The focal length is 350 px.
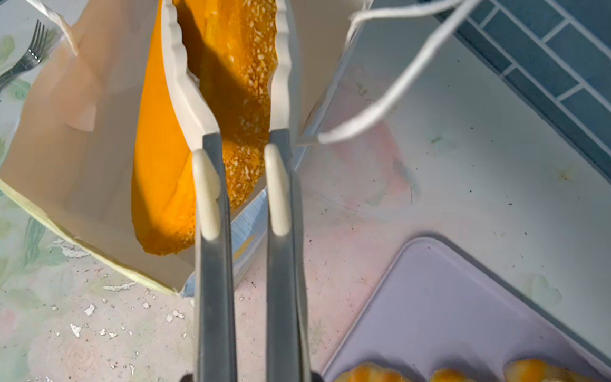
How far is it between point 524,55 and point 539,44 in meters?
0.021

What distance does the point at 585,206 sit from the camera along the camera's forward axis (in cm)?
48.2

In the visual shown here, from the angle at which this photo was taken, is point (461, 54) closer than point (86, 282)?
No

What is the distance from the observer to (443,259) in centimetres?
44.2

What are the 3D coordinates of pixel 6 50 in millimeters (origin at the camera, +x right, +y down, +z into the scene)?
(-413, -182, 429)

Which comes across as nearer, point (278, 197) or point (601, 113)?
point (278, 197)

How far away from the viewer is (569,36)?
43.8 centimetres

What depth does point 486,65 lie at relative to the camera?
51.8cm

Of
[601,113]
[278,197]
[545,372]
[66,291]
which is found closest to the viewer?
[278,197]

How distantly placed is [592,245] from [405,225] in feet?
0.696

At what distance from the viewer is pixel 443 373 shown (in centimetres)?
38.9

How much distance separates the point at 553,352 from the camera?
17.13 inches

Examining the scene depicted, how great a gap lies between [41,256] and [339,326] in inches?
14.02

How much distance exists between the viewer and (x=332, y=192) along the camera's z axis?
0.445 metres

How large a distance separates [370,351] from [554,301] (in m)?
0.214

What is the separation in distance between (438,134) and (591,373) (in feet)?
0.931

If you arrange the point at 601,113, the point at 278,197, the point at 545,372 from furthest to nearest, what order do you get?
1. the point at 601,113
2. the point at 545,372
3. the point at 278,197

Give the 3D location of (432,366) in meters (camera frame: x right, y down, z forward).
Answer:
(0.131, 0.177, 0.413)

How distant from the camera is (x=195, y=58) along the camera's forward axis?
0.446ft

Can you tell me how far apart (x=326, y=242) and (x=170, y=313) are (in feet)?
0.640

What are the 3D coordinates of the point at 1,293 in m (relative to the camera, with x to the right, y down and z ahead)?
(-0.356, 0.113, 0.364)

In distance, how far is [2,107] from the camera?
0.411 meters

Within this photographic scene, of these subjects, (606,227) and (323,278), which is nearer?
(323,278)
